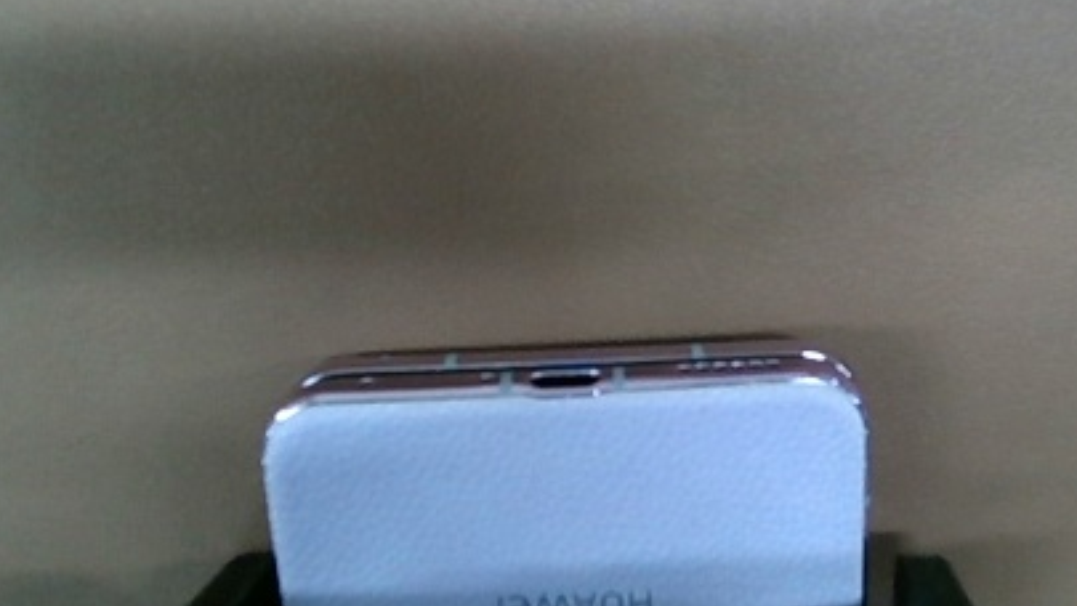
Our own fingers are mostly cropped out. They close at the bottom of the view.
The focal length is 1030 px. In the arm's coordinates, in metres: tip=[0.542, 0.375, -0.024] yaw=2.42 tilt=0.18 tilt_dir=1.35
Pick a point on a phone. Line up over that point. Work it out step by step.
Phone: pixel (570, 567)
Spot straight below the gripper: (592, 582)
Error right in the image ≈ -0.003 m
Error up in the image ≈ 0.024 m
Image right, in the arm's axes = (cos(yaw), sin(yaw)) = (cos(2.42), sin(2.42)) = (-0.751, 0.661)
Image up, in the arm's axes = (-sin(yaw), cos(yaw)) = (-0.661, -0.751)
Move = error right × image right + error up × image up = -0.003 × (-0.751, 0.661) + 0.024 × (-0.661, -0.751) = (-0.014, -0.020) m
New position = tip + move = (0.542, 0.375) + (-0.014, -0.020) = (0.528, 0.355) m
Distance to move = √((-0.014)² + (-0.020)²) = 0.024 m
Already lined up (within 0.02 m)? 0.024 ≥ 0.02, so no
